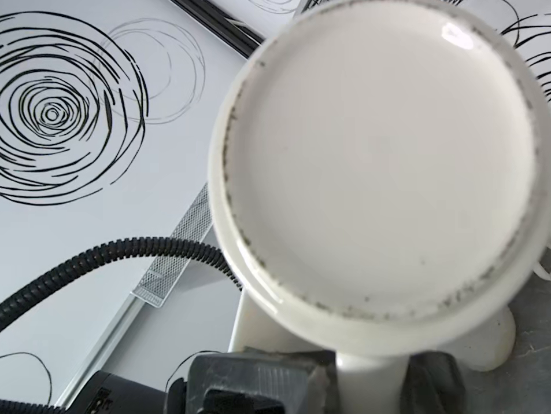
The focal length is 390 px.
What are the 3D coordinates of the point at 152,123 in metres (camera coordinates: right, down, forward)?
(-0.226, -0.155, 0.814)

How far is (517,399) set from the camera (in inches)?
15.15

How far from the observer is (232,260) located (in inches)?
3.00

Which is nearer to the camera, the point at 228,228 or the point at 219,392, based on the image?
the point at 228,228

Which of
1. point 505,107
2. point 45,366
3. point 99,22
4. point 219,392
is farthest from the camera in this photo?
point 99,22

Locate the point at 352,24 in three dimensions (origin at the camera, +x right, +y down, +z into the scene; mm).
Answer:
(16, -35, 75)

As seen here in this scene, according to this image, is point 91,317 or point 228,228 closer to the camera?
point 228,228

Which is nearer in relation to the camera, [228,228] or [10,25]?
[228,228]

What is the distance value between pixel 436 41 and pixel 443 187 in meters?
0.028

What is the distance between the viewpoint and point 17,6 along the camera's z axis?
791 millimetres

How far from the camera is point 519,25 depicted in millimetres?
423

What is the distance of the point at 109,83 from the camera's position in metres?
0.806

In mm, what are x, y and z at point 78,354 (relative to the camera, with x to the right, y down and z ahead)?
(-310, 223, 767)

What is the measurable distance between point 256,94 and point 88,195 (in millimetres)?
774

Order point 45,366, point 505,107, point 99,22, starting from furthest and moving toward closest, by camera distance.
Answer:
point 99,22
point 45,366
point 505,107

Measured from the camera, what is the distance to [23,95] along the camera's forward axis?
0.782 meters

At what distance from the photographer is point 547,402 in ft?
1.148

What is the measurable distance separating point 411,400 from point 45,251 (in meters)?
0.803

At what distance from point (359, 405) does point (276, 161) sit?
4.7cm

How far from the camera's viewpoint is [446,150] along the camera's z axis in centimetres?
6.6

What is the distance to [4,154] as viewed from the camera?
77.2 centimetres

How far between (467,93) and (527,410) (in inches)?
16.97

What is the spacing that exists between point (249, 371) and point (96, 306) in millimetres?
706
